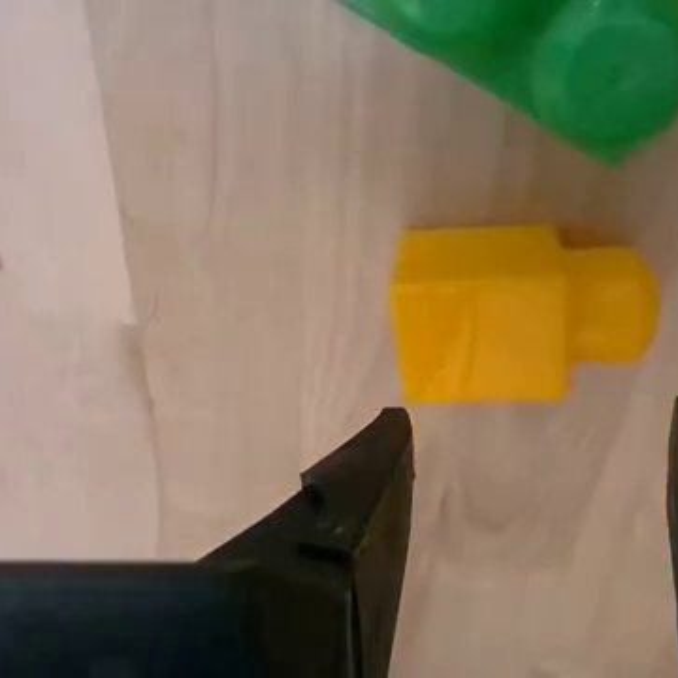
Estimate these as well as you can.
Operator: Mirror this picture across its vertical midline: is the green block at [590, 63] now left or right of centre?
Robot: left
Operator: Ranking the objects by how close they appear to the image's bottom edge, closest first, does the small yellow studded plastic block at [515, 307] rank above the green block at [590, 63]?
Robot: yes
